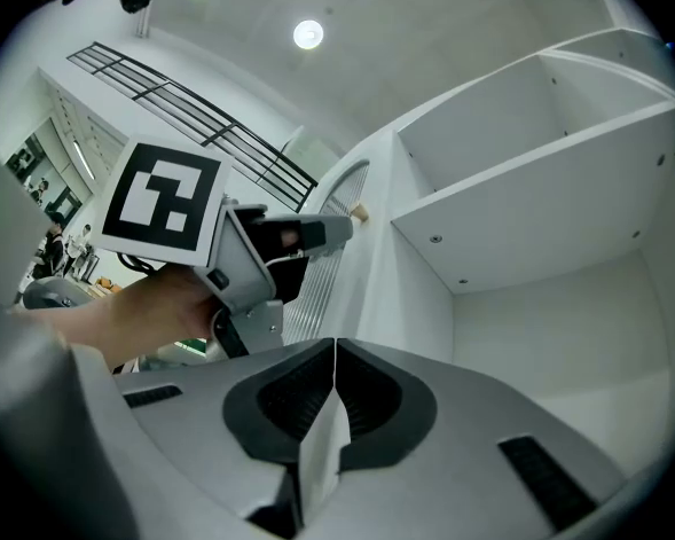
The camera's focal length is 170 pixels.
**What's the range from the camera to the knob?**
0.211 m

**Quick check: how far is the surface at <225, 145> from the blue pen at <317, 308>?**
not in view

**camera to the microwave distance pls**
not visible

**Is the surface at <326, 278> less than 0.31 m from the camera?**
yes

